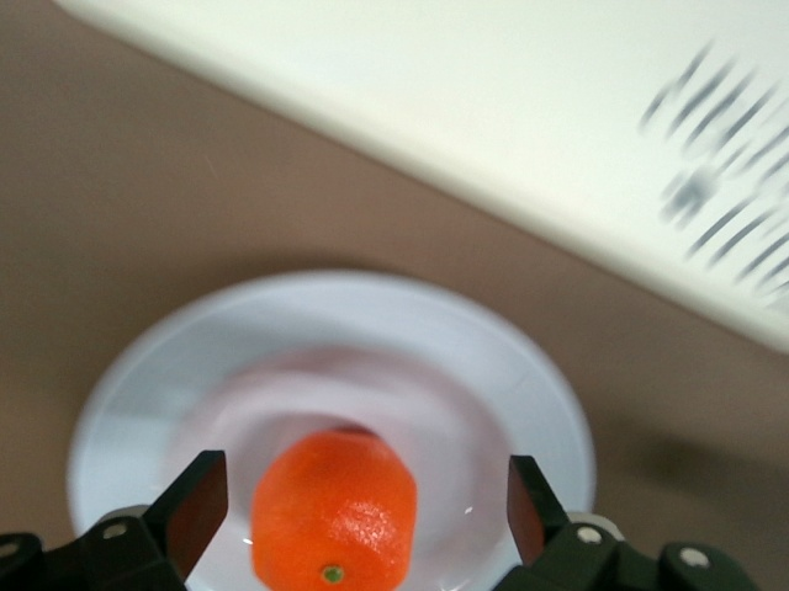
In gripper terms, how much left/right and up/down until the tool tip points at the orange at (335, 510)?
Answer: Translate 1.2 cm to the left and 1.4 cm down.
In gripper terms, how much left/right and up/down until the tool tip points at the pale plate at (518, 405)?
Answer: Translate 6.4 cm to the right and 1.1 cm up.
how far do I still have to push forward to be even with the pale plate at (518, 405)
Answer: Approx. 5.1 cm.
